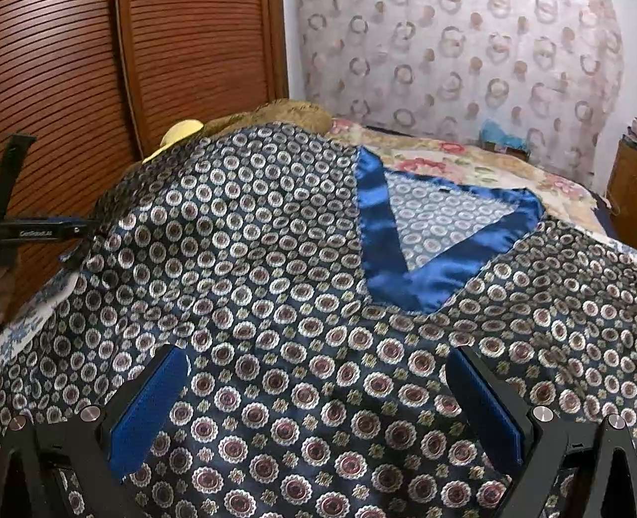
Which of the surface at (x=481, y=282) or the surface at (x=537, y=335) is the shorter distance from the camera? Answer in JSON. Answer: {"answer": "surface at (x=537, y=335)"}
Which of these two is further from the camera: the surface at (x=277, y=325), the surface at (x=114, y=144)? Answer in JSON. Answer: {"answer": "surface at (x=114, y=144)"}
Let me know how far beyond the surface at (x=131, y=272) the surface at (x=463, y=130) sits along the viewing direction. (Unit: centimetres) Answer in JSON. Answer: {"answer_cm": 155.2}
